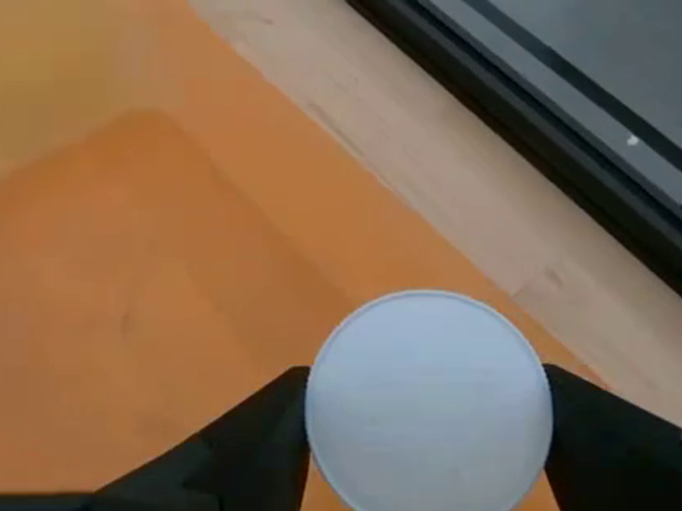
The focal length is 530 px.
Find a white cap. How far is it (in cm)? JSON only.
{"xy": [428, 420], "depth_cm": 9.4}
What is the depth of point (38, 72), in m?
0.252
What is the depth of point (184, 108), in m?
0.250
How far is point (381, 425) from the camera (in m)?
0.094
